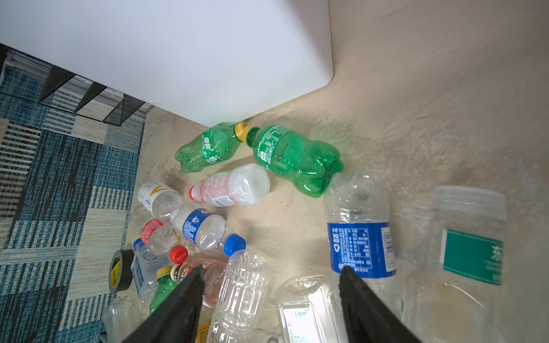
Hauling the white-and-green label seen at 210,155 over to the green label seen at 471,254, which side of the white-and-green label seen at 210,155 is the leading side, left or right? right
Would it be incorrect to say the green label seen at 471,254 sits farther from the lens than the white-and-green label seen at 210,155? yes
If I'm looking into the lens and want the green label seen at 471,254 moved next to the white-and-green label seen at 210,155, do I move it to my right or left? right
Suppose a depth sensor's output is colored so far things are bright and near things are dark. Which of the green label seen at 471,254 or the white-and-green label seen at 210,155 shows up brighter? the white-and-green label
